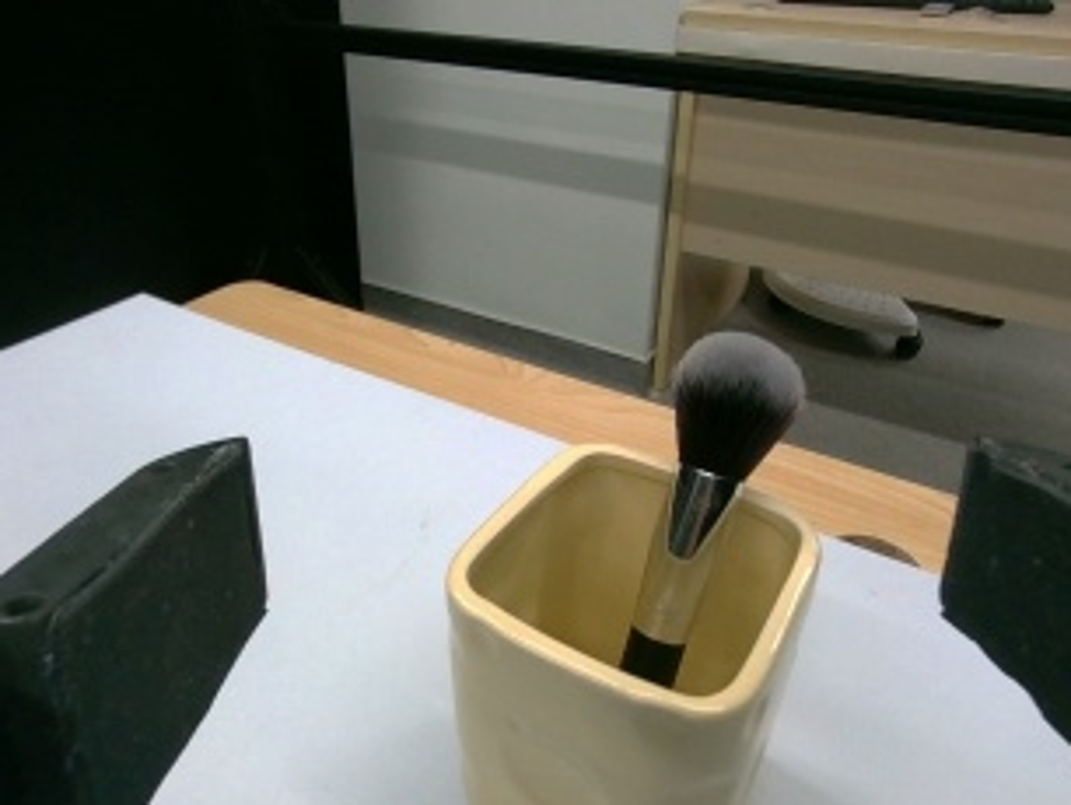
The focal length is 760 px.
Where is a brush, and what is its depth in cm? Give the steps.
Pixel: (736, 376)
Edges: (634, 613), (760, 340)
Span in pixels = √((760 − 634)² + (613 − 340)²) = 301 px
Physical span ≈ 8.4 cm
Depth = focal length × physical span / span in pixels = 760 × 8.4 / 301 = 21.2 cm
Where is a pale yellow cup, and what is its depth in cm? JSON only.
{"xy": [607, 757], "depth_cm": 17.7}
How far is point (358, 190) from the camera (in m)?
1.84
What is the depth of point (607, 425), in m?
0.48
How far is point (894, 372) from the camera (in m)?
1.74
